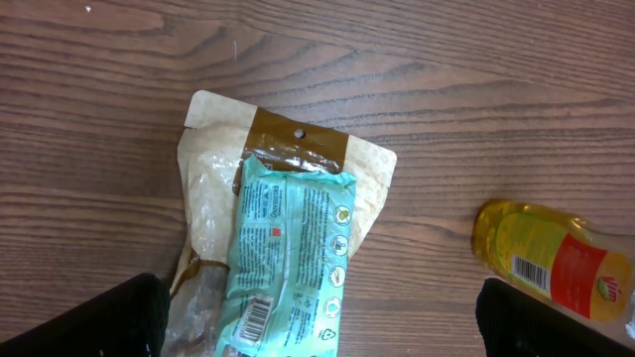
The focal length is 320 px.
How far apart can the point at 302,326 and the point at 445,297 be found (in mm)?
146

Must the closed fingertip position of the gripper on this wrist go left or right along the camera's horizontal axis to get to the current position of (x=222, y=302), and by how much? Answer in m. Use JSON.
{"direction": "left", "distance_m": 0.058}

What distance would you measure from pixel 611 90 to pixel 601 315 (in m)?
0.20

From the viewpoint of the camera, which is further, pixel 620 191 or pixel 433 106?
pixel 620 191

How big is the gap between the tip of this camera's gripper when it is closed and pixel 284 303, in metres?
0.12

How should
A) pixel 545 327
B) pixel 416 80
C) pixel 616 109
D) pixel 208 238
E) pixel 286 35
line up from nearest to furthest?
pixel 545 327 → pixel 208 238 → pixel 286 35 → pixel 416 80 → pixel 616 109

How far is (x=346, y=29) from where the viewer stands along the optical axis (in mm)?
231

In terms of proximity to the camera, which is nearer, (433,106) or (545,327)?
(545,327)

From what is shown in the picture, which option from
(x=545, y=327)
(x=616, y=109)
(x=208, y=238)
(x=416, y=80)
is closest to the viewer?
(x=545, y=327)

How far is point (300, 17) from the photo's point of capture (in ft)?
0.74

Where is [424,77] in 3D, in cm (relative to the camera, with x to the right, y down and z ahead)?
(8.1, -7.8, 24.6)

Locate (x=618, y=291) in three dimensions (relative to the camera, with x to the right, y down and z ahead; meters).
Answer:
(0.176, 0.065, 0.187)

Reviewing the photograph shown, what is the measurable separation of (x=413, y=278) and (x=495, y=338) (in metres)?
0.19

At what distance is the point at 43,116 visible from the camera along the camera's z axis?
207 millimetres

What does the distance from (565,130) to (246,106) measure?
0.873 ft

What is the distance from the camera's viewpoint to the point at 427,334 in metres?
0.28

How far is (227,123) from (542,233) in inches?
9.06

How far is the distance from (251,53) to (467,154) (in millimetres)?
185

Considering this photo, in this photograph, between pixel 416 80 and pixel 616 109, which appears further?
pixel 616 109

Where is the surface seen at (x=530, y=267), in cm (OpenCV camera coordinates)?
(14.9, 6.2, 22.4)

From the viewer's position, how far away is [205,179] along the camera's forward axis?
20.7cm

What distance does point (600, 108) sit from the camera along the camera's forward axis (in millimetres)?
276

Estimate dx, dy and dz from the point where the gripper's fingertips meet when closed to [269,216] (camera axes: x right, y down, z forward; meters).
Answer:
(-0.029, -0.011, 0.104)

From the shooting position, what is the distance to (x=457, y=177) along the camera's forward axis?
0.26 m

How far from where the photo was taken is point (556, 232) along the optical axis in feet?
0.71

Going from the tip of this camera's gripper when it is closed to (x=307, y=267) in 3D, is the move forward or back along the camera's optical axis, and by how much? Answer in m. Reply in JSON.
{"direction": "forward", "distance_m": 0.104}

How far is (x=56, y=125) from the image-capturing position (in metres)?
0.21
